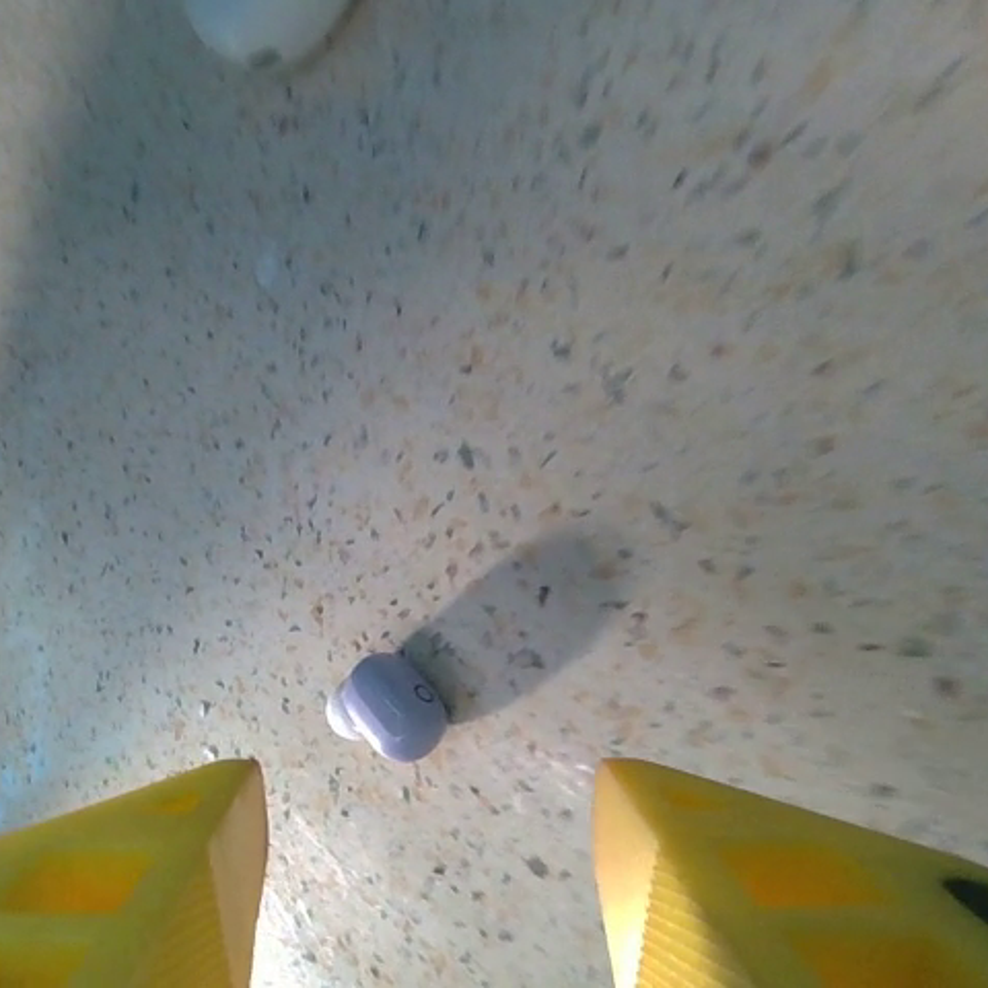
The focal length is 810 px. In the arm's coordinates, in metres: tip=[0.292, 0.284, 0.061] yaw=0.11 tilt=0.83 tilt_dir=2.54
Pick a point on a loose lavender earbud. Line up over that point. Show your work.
Loose lavender earbud: at (398, 707)
Where the gripper would land: (620, 722)
Gap right in the image ~ -0.038 m
Gap up in the image ~ 0.000 m
Image right, in the arm's axes = (cos(yaw), sin(yaw)) = (cos(0.11), sin(0.11)) = (0.994, 0.110)
Image up, in the arm's axes = (-sin(yaw), cos(yaw)) = (-0.110, 0.994)
Move = gap right * image right + gap up * image up = -0.038 * (0.994, 0.110) + 0.000 * (-0.110, 0.994) = (-0.038, -0.004) m
New position = tip + move = (0.292, 0.284) + (-0.038, -0.004) = (0.254, 0.280) m
Distance to move = sqrt((-0.038)**2 + (-0.004)**2) = 0.038 m
Lined up before the move (within 0.02 m)? 0.038 >= 0.02, so no
